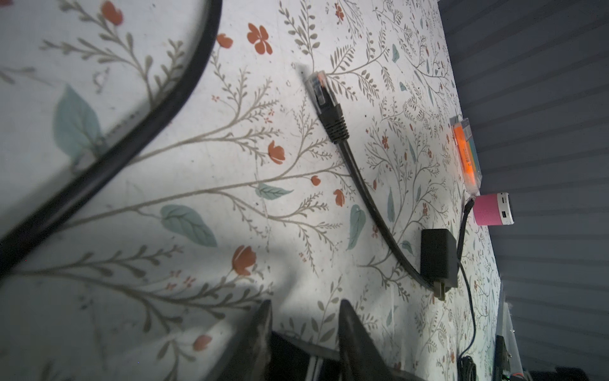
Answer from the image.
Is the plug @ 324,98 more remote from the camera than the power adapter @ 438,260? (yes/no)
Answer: No.
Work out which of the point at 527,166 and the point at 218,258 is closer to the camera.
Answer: point at 218,258
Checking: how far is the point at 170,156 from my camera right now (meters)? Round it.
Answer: 0.08
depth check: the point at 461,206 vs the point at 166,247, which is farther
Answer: point at 461,206
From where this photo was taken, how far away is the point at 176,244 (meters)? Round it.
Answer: 0.08
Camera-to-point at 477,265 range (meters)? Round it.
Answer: 0.41
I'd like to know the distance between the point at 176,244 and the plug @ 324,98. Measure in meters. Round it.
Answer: 0.11
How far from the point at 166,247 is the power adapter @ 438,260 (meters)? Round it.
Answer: 0.24
